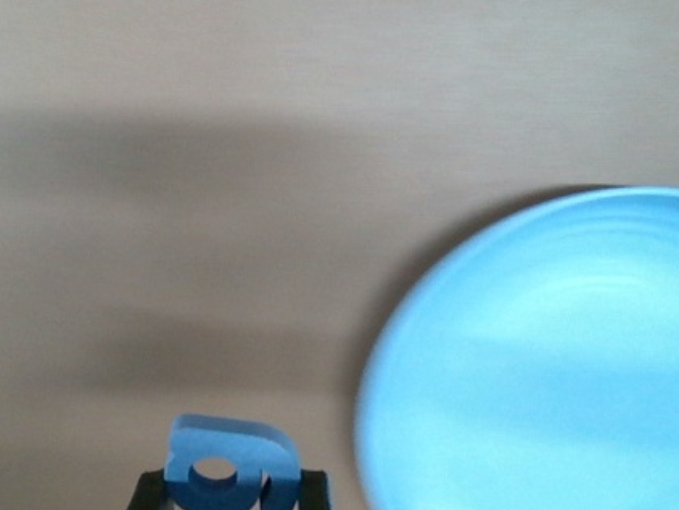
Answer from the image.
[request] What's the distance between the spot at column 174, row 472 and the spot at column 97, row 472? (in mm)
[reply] 170
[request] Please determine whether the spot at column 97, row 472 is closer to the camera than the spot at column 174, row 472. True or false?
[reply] false
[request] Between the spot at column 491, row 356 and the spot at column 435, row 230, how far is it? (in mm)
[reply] 59
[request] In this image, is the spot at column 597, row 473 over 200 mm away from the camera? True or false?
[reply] true
